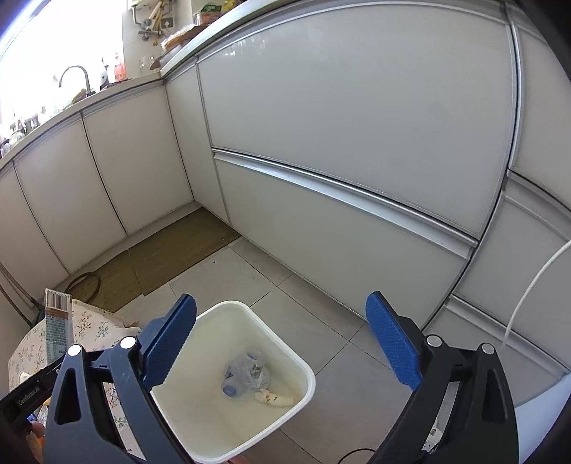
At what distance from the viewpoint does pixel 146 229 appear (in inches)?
38.68

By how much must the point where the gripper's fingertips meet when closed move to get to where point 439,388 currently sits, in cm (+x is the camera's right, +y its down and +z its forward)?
(4.6, 0.9, -8.9)

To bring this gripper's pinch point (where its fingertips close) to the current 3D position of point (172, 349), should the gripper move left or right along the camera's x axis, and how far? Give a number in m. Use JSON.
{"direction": "left", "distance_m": 0.047}

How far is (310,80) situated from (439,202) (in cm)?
27.3

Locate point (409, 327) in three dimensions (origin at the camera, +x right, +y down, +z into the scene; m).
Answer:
(0.053, 0.038, 0.074)

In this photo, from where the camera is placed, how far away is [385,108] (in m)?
0.24

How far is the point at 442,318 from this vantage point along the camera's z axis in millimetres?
305

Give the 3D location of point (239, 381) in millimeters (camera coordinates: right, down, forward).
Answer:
(-98, 346, 438)

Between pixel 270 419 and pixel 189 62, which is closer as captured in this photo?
pixel 270 419

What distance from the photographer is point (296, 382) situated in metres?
0.37

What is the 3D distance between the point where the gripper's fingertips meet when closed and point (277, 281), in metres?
0.62

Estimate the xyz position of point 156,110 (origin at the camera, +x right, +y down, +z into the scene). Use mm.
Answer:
(-558, -563, 755)

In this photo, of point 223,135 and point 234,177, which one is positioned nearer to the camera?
point 223,135

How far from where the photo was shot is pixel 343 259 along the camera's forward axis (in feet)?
1.49

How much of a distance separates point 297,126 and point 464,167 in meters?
0.29

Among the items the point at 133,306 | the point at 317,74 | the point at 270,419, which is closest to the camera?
the point at 317,74

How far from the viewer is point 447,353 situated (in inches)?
2.09

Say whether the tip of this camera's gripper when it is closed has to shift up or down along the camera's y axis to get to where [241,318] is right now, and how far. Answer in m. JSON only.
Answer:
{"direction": "down", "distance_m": 0.113}

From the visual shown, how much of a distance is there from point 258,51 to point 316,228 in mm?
397

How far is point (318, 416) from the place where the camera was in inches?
15.42

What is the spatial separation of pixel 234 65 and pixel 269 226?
0.44 meters

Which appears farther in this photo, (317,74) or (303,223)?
(303,223)

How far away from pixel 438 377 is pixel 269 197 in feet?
1.74

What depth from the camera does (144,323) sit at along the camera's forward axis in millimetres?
627

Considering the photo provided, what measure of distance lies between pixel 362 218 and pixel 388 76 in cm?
23.9

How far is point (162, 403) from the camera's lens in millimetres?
228

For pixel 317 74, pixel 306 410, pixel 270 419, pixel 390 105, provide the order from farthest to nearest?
pixel 306 410 > pixel 270 419 > pixel 317 74 > pixel 390 105
